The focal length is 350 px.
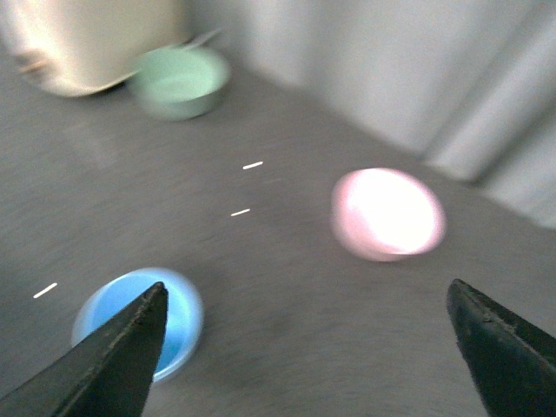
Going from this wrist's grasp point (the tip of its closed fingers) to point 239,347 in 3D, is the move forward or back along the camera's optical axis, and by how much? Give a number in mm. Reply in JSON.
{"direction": "forward", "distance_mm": 230}

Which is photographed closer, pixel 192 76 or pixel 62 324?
pixel 62 324

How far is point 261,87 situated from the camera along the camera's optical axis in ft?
1.855

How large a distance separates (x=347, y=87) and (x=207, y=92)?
0.715ft

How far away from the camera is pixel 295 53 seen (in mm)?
544

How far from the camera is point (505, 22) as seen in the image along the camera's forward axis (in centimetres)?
37.4

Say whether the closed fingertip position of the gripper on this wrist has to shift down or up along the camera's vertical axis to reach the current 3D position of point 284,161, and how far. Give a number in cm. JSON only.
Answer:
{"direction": "up", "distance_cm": 9.4}

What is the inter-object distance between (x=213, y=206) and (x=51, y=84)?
30.0cm

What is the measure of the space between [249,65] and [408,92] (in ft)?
0.887

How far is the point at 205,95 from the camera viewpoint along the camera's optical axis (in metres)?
0.472

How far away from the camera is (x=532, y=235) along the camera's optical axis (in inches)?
19.05

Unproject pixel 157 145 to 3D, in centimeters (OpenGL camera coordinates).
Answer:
(-16.0, 8.9, -45.7)

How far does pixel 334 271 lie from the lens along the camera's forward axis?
0.396 metres

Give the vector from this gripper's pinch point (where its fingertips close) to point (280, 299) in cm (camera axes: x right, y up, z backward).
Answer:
(-0.6, -6.9, -26.5)

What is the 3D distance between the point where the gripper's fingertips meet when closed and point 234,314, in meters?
0.266

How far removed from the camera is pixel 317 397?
0.318 meters

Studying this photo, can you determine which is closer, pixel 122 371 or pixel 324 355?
pixel 122 371

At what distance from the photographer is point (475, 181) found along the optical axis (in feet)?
1.731

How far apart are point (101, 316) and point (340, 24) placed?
0.465 m

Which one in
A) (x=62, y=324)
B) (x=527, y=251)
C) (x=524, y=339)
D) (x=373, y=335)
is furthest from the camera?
(x=527, y=251)

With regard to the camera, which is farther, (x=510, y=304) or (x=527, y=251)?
(x=527, y=251)

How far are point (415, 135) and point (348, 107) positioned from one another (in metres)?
0.116

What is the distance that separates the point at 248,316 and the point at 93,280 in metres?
0.160

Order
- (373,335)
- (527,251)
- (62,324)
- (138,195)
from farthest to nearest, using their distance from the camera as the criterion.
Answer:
(527,251) → (138,195) → (373,335) → (62,324)

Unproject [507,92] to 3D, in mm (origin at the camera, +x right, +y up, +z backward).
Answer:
(269, 141, -401)

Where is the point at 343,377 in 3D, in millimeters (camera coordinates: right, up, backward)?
(63, -159, -332)

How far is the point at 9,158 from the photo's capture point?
407 millimetres
